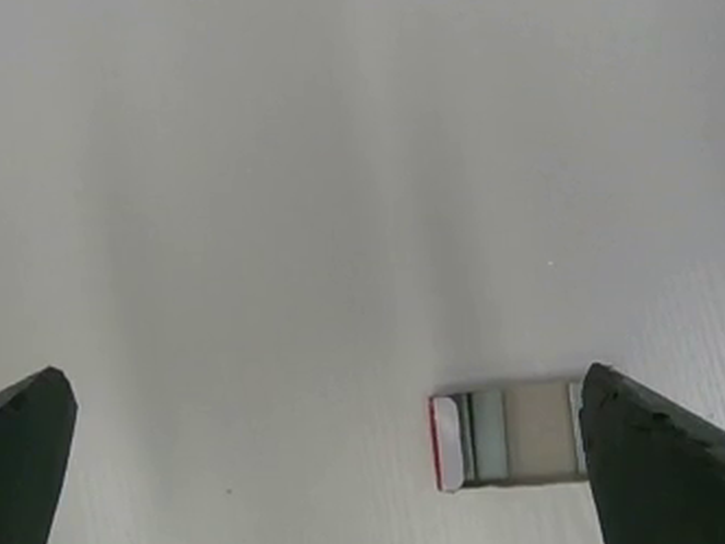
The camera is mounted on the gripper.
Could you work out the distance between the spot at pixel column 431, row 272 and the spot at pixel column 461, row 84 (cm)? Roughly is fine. 8cm.
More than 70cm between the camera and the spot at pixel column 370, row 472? No.
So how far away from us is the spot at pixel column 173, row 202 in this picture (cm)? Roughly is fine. 38cm.
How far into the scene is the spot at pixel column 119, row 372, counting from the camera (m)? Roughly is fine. 0.38m.
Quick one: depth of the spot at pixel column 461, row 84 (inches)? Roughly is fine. 14in.
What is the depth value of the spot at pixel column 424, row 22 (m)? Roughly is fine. 0.37m.
